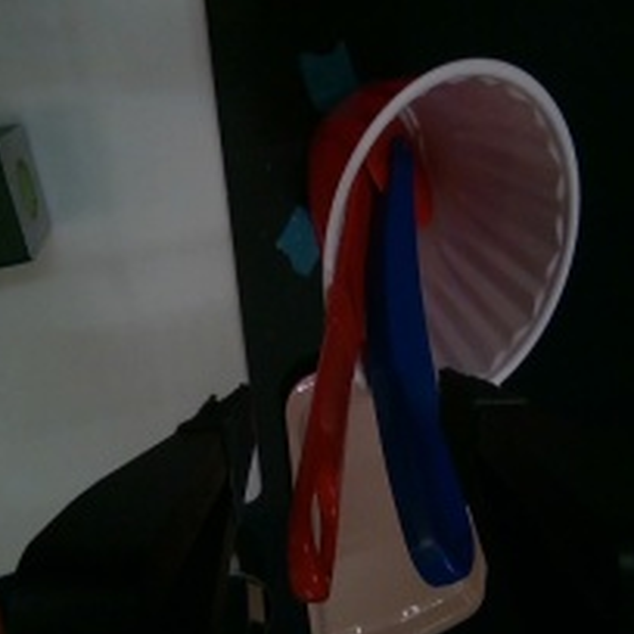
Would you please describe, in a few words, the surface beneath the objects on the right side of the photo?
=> A dark, black surface
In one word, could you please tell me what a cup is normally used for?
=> Drinking
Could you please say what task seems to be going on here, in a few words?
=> Handling utensils in a cup
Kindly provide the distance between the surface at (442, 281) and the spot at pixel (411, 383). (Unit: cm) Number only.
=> 9.0
